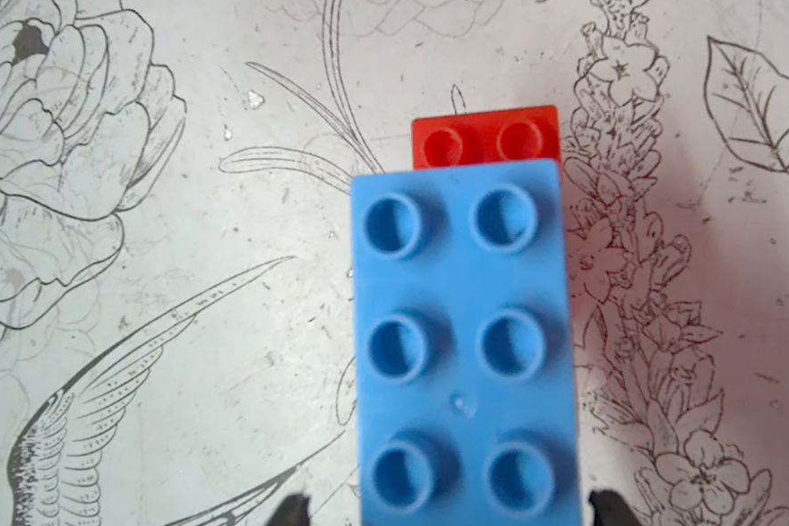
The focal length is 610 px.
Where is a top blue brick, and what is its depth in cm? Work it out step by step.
Pixel: (467, 396)
Endpoints: (358, 419), (574, 409)
Size in the image = sqrt((574 - 358)^2 + (419 - 409)^2) = 216 px
Real size: about 3.1 cm
Depth = focal length * real size / size in the image = 610 * 3.1 / 216 = 8.8 cm
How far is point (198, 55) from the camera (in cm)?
20.9
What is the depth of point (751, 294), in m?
0.167
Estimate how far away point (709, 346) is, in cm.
16.8
